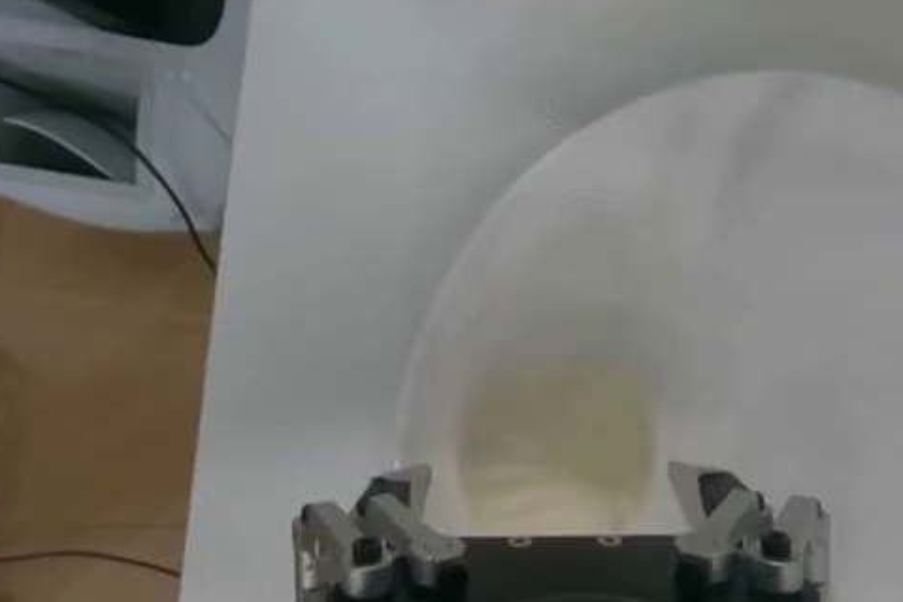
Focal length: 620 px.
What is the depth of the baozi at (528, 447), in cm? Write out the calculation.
True size ~ 8.3 cm
Edge pixels: (459, 447), (655, 447)
Apparent size = 655 - 459 = 196 px
Distance = focal length * true size / apparent size = 620 * 8.3 / 196 = 26.3 cm
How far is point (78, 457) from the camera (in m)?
0.990
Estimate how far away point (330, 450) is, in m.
0.260
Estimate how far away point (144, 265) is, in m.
0.980
